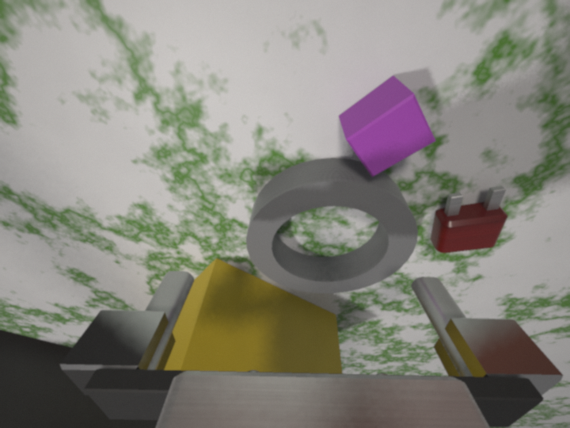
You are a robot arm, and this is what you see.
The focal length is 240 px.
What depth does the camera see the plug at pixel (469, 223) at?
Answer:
14.9 cm
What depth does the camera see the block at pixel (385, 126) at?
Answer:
9.9 cm
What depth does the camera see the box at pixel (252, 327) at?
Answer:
19.5 cm
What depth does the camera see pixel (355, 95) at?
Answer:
12.0 cm
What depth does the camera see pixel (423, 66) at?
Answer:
11.0 cm
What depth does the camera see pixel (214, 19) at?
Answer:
10.2 cm
